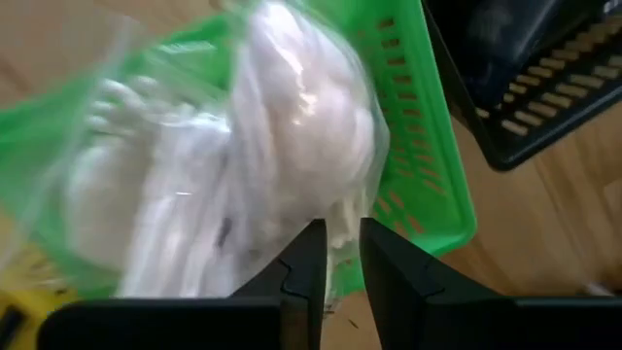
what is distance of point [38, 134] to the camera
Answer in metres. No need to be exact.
0.14

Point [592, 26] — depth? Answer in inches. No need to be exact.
6

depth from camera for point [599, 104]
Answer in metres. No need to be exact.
0.12

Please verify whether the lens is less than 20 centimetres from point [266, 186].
yes

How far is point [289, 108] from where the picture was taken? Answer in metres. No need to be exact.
0.10

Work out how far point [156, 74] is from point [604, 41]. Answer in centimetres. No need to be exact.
20

